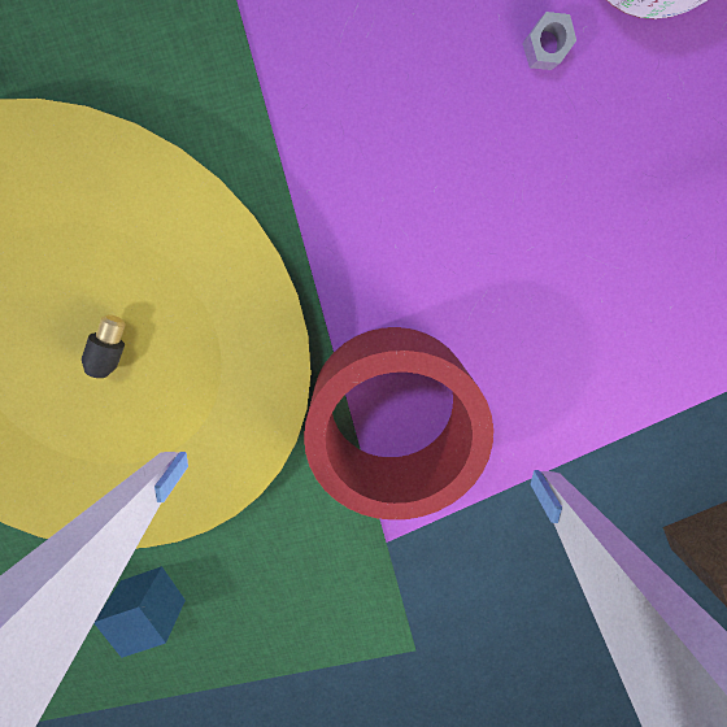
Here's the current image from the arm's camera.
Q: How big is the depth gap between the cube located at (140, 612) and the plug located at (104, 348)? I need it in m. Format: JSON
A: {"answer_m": 0.042}
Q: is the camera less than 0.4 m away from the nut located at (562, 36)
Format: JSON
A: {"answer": true}
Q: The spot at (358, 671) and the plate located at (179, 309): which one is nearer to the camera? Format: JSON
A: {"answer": "plate located at (179, 309)"}
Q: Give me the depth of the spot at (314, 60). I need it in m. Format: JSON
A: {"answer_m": 0.210}
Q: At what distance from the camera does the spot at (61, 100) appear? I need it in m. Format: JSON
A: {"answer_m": 0.213}
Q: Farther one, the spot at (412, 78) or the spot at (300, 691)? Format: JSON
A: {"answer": "spot at (300, 691)"}
